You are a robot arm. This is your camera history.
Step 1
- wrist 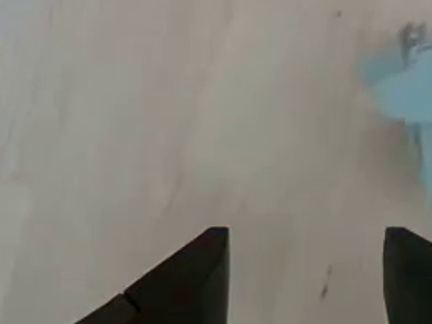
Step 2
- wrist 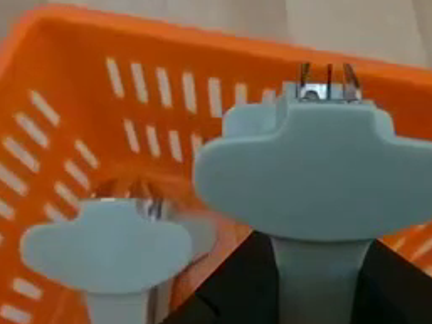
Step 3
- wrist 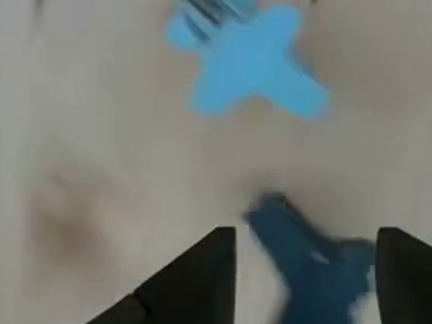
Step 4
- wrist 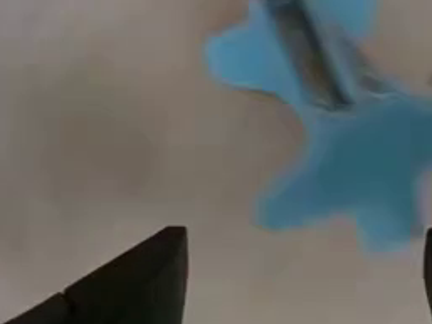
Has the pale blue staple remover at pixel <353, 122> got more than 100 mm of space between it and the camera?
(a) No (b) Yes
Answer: (a)
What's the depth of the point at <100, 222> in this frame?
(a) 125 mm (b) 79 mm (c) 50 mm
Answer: (a)
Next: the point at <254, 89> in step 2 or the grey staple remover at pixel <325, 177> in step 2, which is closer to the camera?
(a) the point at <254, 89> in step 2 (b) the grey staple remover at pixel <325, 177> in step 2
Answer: (b)
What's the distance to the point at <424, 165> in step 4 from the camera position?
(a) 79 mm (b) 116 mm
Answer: (a)
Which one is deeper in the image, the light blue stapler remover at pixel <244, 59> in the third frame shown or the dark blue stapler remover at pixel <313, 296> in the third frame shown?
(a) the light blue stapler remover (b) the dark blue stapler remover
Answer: (b)
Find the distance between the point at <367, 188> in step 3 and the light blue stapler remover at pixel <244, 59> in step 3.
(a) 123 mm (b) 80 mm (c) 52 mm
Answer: (b)
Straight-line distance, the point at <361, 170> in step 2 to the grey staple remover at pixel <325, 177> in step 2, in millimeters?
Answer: 5 mm.
